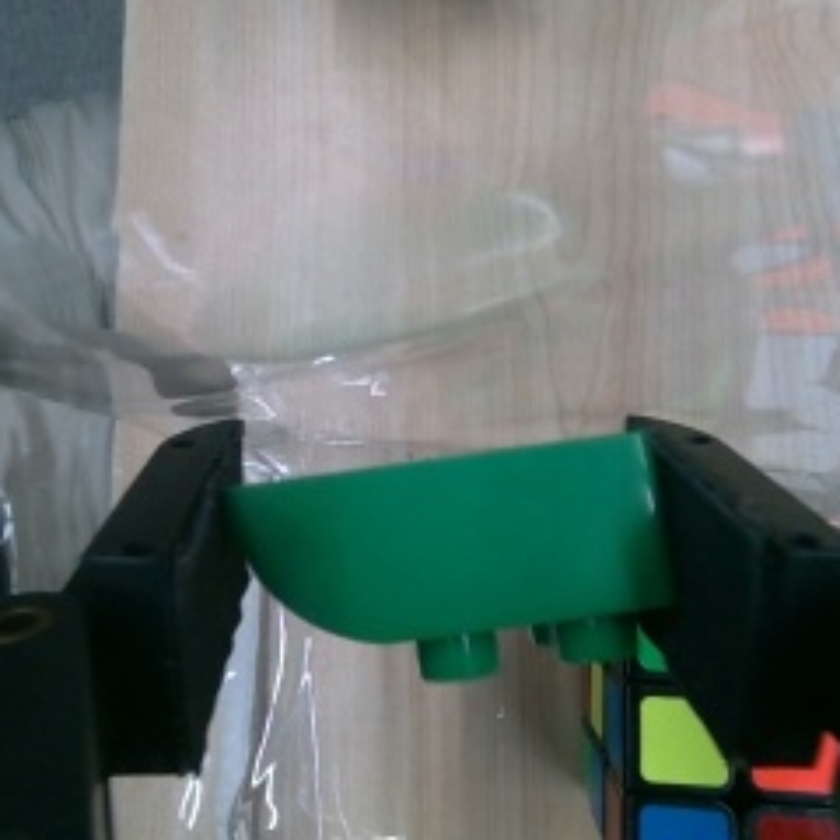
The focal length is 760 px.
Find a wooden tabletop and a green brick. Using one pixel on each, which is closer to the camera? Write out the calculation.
Wooden tabletop: pixel (358, 176), depth ≈ 20.8 cm
Green brick: pixel (449, 540), depth ≈ 8.4 cm
Depths: 8.4 < 20.8
Answer: green brick
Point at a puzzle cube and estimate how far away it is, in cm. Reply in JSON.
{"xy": [673, 754], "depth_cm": 12.9}
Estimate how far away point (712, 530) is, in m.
0.078
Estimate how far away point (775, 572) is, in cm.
7.0
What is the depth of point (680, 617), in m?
0.085
